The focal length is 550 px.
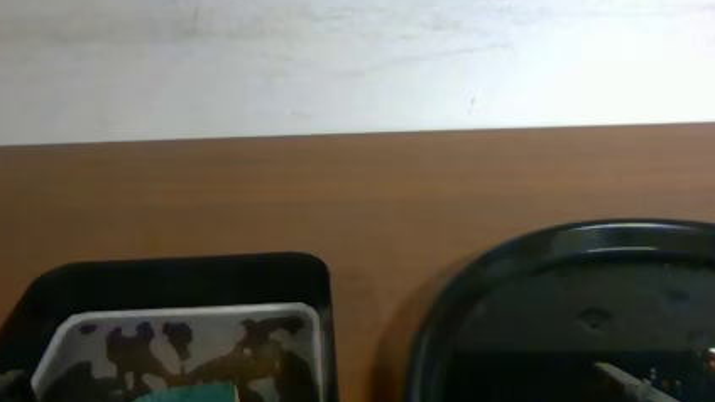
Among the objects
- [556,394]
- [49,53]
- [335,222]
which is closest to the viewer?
[556,394]

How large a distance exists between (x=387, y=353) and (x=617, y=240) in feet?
0.65

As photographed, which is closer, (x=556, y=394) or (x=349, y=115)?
(x=556, y=394)

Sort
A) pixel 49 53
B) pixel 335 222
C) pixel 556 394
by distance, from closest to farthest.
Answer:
pixel 556 394, pixel 335 222, pixel 49 53

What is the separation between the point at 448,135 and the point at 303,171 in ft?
0.58

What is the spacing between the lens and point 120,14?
564mm

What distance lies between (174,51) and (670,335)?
1.699 ft

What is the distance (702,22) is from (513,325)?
0.44 m

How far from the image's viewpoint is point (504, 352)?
1.086 ft

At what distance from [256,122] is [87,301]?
324 millimetres

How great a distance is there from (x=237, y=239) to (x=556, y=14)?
1.321ft

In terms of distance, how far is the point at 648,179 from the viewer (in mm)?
530

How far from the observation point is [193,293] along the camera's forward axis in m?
0.36

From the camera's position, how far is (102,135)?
628mm

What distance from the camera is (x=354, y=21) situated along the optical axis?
0.58 m

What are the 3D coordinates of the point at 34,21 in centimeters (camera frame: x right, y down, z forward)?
(-34.8, -19.4, 56.3)

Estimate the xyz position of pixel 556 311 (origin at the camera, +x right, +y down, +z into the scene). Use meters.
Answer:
(0.127, 0.071, 0.362)

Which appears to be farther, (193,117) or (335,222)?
(193,117)

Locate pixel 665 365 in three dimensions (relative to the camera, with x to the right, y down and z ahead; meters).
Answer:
(0.175, 0.094, 0.325)

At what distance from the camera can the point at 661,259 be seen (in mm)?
411

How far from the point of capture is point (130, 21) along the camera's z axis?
22.36 inches

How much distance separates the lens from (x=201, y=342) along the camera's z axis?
0.33 m

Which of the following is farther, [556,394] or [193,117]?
[193,117]
